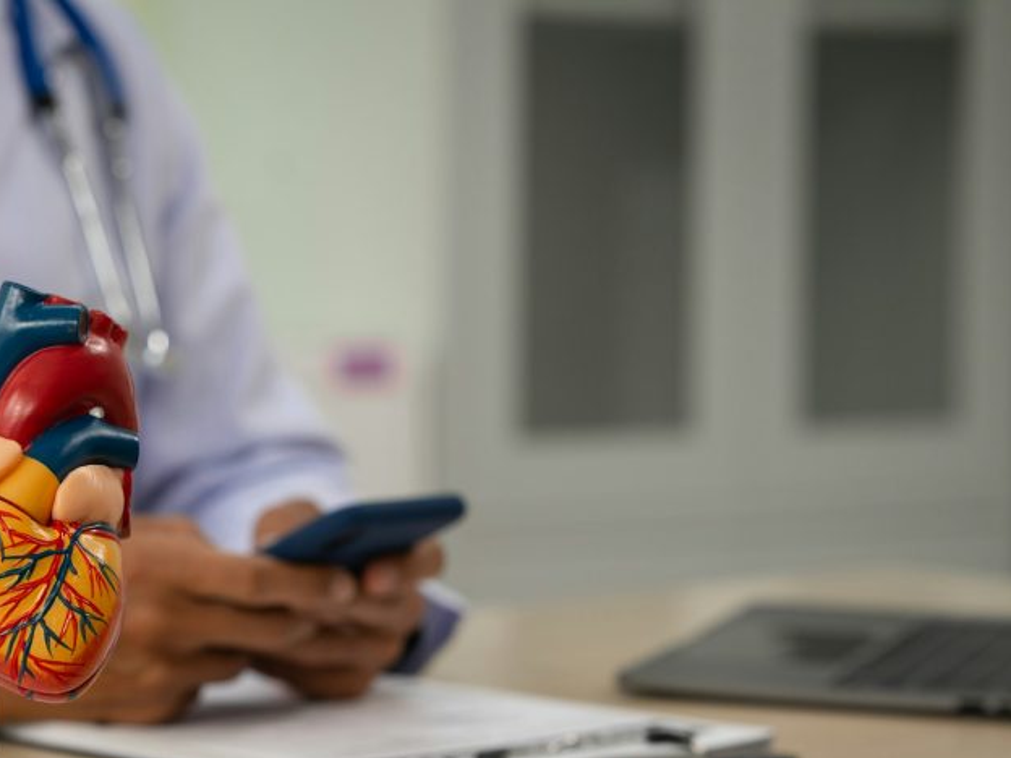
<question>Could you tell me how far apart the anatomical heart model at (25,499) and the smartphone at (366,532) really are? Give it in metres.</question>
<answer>0.33</answer>
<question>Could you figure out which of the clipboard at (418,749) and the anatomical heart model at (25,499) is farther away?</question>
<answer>clipboard</answer>
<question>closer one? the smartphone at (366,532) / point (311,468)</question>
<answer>smartphone at (366,532)</answer>
